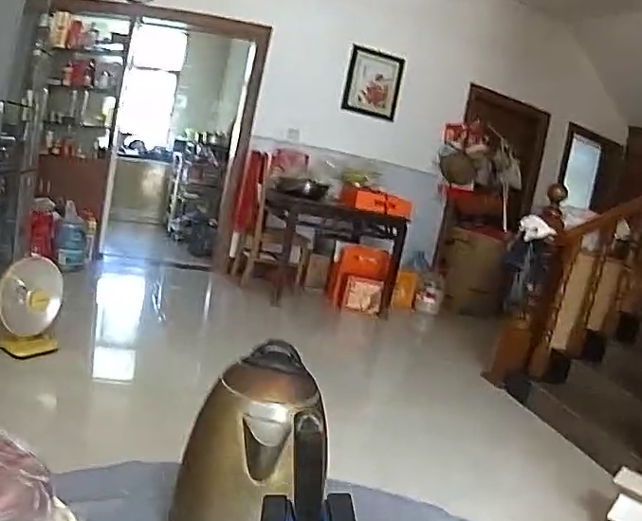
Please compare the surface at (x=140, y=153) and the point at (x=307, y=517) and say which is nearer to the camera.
point at (x=307, y=517)
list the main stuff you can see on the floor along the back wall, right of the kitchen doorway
Dark wooden table, wooden chair, orange boxes or bags, cardboard box
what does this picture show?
A room with a shiny tiled floor, seen from behind a metal kettle, with a doorway into a kitchen, a cluttered table by the wall and a wooden staircase on the right.
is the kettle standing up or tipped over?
The kettle is standing upright.
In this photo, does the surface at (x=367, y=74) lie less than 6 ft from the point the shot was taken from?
no
